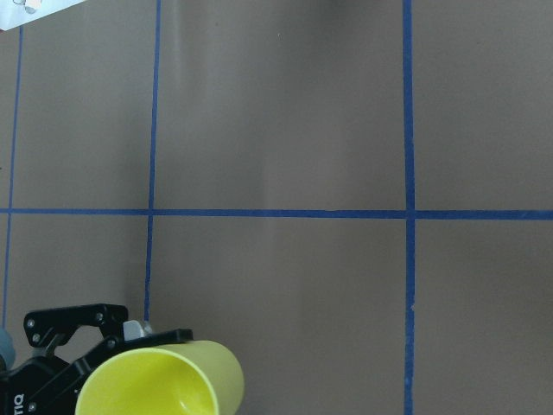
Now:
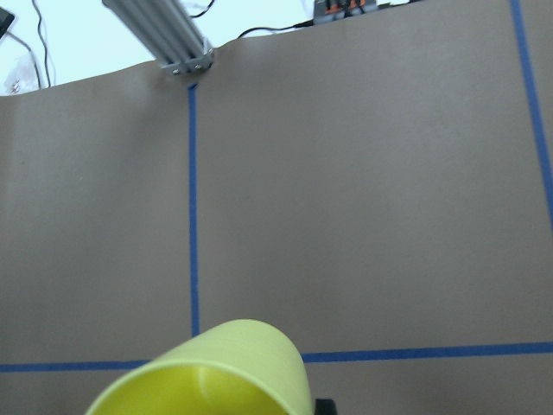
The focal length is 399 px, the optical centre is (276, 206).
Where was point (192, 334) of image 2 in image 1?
[406, 186]
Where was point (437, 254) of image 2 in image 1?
out of view
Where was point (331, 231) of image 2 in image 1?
out of view
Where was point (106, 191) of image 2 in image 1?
[307, 45]
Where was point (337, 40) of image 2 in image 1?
out of view
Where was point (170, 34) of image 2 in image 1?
out of view
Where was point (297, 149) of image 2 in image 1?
out of view
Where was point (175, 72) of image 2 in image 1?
out of view
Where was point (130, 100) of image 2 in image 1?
out of view
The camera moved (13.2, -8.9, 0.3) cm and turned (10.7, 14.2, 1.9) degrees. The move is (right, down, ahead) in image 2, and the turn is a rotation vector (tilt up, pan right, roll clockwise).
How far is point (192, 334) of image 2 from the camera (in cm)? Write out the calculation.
In image 1: (406, 186)
Lens distortion: small
Corrected for the turn = (406, 186) rotated by (-10.7, -14.2, -1.9) degrees = (304, 258)
Shift in x = 304 − 192 = 112 px
Pixels from centre = 304 − 276 = 28 px
Depth = (focal length × move right − pixels from centre × move ahead) / shift = (399 × 13.2 − 28 × 0.3) / 112 = (5266.8 − 8.4) / 112 = 5258.4 / 112 = 46.9 cm
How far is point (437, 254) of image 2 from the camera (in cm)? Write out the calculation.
In image 1: out of view, so can't triangulate
Depth ≈ 42.1 cm
